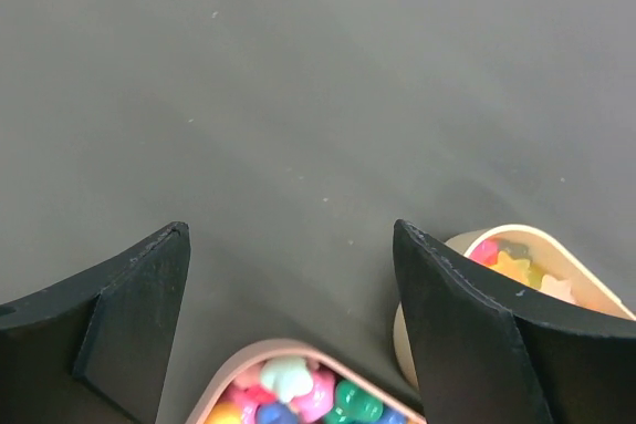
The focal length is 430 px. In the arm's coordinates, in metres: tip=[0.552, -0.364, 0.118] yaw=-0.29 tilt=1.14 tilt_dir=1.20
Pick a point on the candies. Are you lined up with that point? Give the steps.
Candies: pixel (304, 397)
Going straight down, the gripper lands at: (264, 254)
Offset right in the image ≈ 0.017 m
Offset up in the image ≈ -0.066 m
Image right, in the arm's axes = (cos(yaw), sin(yaw)) = (cos(-0.29), sin(-0.29)) = (0.958, -0.286)
Image up, in the arm's axes = (-sin(yaw), cos(yaw)) = (0.286, 0.958)
Move = offset right × image right + offset up × image up = 0.017 × (0.958, -0.286) + (-0.066) × (0.286, 0.958) = (-0.003, -0.068) m
Target = tip + move = (0.552, -0.364) + (-0.003, -0.068) = (0.549, -0.432) m
Length of the move = √((-0.003)² + (-0.068)²) = 0.068 m
Lined up (within 0.02 m)? 0.068 ≥ 0.02, so no
